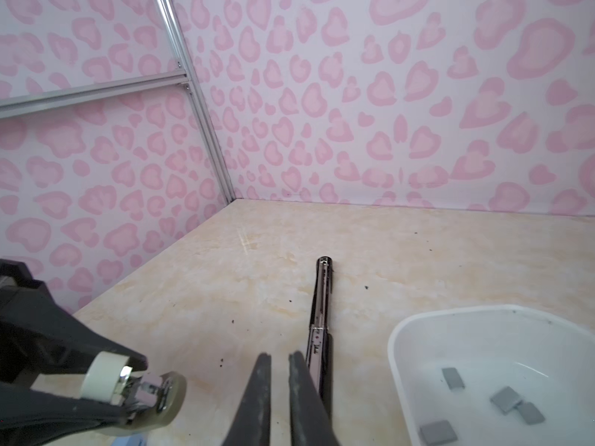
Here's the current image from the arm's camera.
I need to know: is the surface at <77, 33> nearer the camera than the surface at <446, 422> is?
No
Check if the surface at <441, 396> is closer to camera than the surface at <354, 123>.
Yes
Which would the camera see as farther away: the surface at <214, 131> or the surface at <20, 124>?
The surface at <214, 131>
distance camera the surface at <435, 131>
52.6 centimetres
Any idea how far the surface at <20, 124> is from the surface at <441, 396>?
83.7 centimetres
